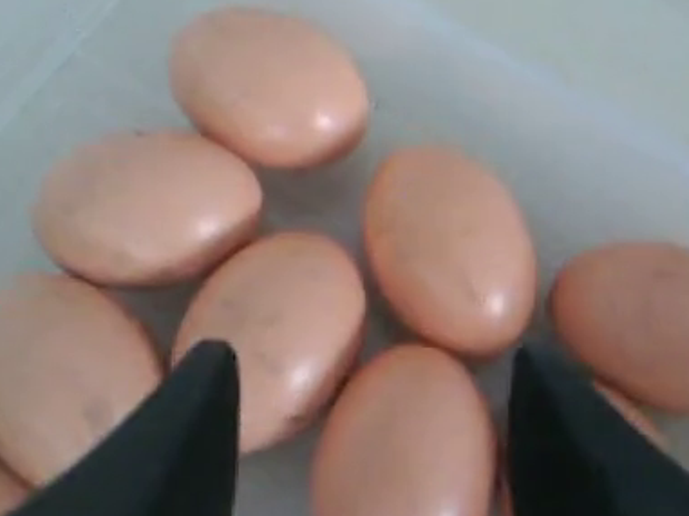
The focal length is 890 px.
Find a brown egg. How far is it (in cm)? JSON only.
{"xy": [405, 455], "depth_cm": 20.2}
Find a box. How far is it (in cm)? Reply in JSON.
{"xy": [17, 44], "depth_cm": 27.9}
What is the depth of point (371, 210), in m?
0.230
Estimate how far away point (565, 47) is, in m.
0.295
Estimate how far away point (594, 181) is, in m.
0.274
